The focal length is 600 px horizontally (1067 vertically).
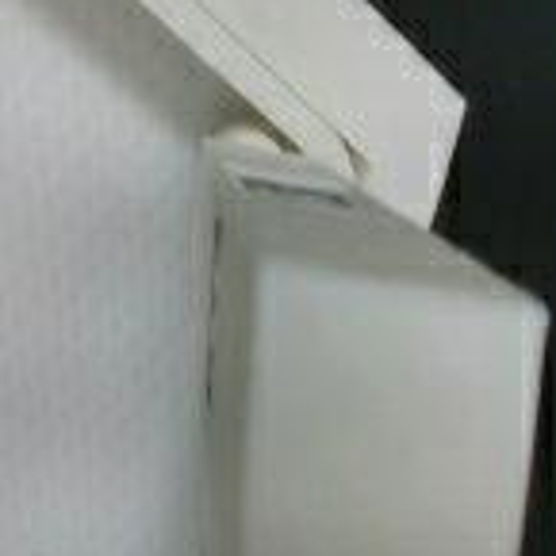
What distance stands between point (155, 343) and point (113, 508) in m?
0.04

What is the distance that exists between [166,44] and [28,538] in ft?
0.33

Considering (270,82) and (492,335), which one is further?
(270,82)

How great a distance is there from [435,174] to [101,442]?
114 millimetres

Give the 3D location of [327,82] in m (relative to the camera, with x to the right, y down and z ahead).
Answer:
(0.013, -0.030, 0.166)

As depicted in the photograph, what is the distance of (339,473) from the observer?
0.06m

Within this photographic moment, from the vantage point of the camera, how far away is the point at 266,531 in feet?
0.20

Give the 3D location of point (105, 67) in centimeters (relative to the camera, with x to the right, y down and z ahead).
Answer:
(-5.2, -3.5, 18.1)

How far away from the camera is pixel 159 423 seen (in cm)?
19.6

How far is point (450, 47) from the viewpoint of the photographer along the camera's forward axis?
0.20m

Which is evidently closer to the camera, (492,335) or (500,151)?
(492,335)

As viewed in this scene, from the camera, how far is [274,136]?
17.1 cm

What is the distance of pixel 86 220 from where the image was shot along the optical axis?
0.607ft

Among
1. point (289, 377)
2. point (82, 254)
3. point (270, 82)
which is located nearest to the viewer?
point (289, 377)

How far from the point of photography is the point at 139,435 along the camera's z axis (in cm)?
19.6

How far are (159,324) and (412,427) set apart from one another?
0.14 meters

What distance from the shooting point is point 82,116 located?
0.18 m

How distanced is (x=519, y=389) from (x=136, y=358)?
147 millimetres

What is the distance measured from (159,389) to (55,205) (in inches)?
1.79

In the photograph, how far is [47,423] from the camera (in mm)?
191

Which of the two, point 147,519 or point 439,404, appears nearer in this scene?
point 439,404

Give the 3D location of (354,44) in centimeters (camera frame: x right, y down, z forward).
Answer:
(2.1, -3.5, 16.5)

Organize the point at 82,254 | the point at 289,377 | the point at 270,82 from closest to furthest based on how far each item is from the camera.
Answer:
1. the point at 289,377
2. the point at 270,82
3. the point at 82,254
